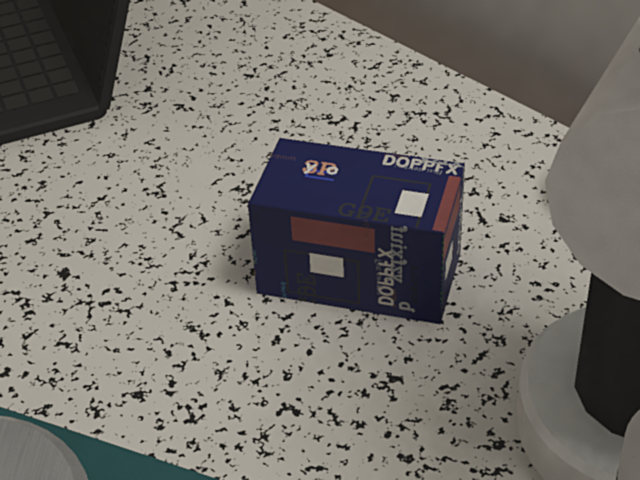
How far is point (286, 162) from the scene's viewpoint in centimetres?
75.0

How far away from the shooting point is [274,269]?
29.71 inches

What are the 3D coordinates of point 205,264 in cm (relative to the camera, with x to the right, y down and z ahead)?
(-7.3, 1.6, 79.6)

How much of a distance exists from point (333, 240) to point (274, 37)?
31.3cm

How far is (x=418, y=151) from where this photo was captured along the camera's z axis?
0.874 m

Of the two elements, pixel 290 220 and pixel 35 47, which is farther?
pixel 35 47

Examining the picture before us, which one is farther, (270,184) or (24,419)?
(270,184)

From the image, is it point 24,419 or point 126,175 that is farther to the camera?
point 126,175

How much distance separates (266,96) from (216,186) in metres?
0.108

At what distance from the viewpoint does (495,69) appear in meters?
0.987

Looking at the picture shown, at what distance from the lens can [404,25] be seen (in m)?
1.040

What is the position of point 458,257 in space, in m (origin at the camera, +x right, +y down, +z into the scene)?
(0.087, 0.011, 0.786)

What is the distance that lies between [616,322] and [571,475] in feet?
0.297

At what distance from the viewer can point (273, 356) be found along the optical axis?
28.93 inches

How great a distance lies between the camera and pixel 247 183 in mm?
855

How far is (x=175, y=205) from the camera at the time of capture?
84.1 centimetres

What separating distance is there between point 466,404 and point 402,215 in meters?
0.113

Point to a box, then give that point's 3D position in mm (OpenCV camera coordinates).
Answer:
(357, 229), at (22, -6, 714)
